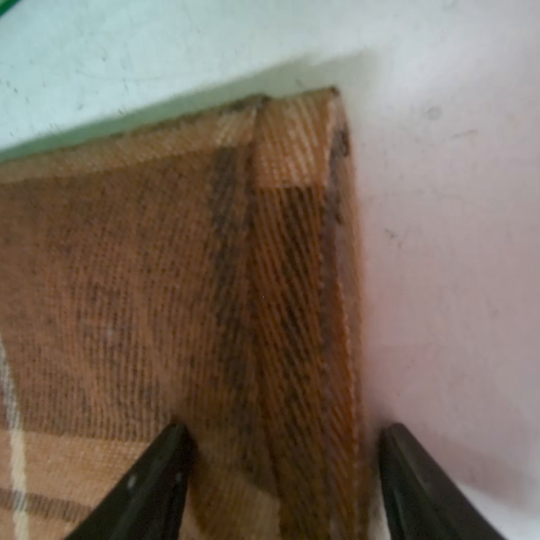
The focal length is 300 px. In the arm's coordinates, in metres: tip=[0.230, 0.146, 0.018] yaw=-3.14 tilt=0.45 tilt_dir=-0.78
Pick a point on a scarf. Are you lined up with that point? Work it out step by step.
Scarf: at (107, 281)
Spot straight below the gripper: (295, 441)
Gap right in the picture ≈ -0.053 m
Gap up in the picture ≈ 0.048 m
Picture right, in the arm's axes = (cos(yaw), sin(yaw)) = (cos(-3.14), sin(-3.14)) = (-1.000, -0.002)
Picture up, in the arm's axes = (-sin(yaw), cos(yaw)) = (0.002, -1.000)
Move = gap right * picture right + gap up * picture up = -0.053 * (-1.000, -0.002) + 0.048 * (0.002, -1.000) = (0.053, -0.048) m
Target = tip + move = (0.230, 0.146) + (0.053, -0.048) = (0.283, 0.098) m
Length of the move = sqrt(0.053^2 + (-0.048)^2) = 0.072 m
Lined up (within 0.02 m)? 0.072 >= 0.02, so no
